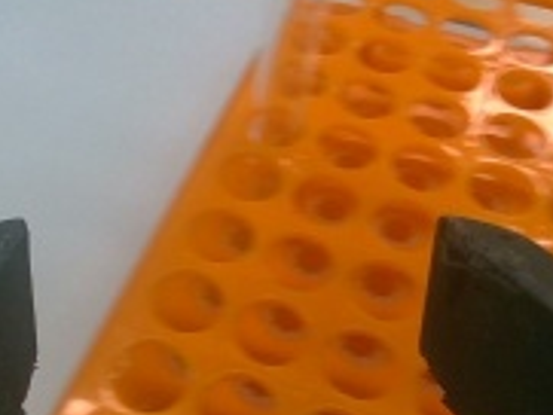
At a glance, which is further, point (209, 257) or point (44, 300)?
point (44, 300)

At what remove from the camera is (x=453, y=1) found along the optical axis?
0.26 metres

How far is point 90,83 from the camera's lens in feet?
0.93

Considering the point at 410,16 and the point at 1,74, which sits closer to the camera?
the point at 410,16

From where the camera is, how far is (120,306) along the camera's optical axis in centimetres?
16.4

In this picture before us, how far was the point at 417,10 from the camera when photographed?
252 millimetres

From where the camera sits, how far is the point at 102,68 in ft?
0.96

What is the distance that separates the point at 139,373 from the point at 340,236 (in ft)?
0.22

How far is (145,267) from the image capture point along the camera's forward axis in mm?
172

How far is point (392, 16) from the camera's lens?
25.0cm

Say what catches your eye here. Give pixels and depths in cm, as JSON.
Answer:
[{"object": "orange rack", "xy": [389, 227], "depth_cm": 18.9}]

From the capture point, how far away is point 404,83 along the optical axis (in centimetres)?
22.4

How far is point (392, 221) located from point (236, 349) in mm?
60

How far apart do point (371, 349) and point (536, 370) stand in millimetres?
83

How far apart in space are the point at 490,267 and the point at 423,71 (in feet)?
0.49

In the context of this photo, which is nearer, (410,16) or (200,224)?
(200,224)

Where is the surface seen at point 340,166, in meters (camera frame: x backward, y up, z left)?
(-0.205, 0.012, -0.018)

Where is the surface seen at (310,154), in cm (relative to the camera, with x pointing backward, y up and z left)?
(-20.2, 1.5, -0.9)
